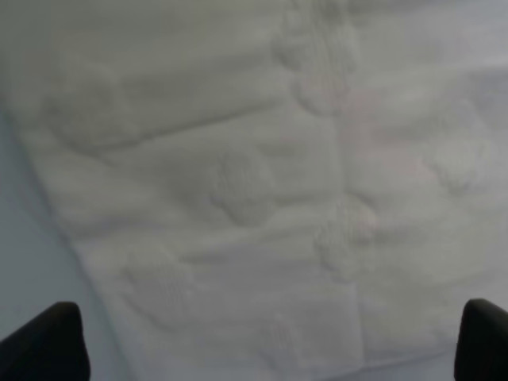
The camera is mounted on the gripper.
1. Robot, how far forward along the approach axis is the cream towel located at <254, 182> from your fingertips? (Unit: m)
0.083
